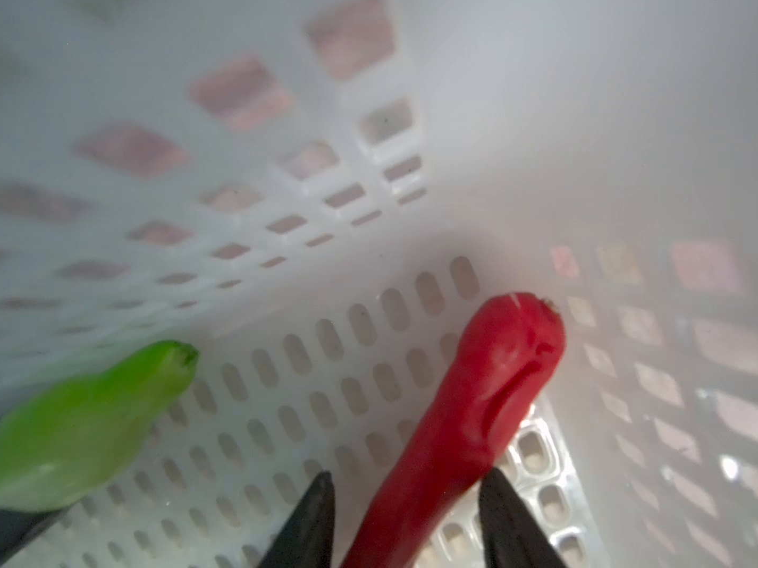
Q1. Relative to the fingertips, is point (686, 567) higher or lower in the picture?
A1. Lower.

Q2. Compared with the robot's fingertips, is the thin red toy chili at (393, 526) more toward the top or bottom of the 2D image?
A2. Bottom.

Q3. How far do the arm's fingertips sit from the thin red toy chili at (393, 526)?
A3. 0.015 m.

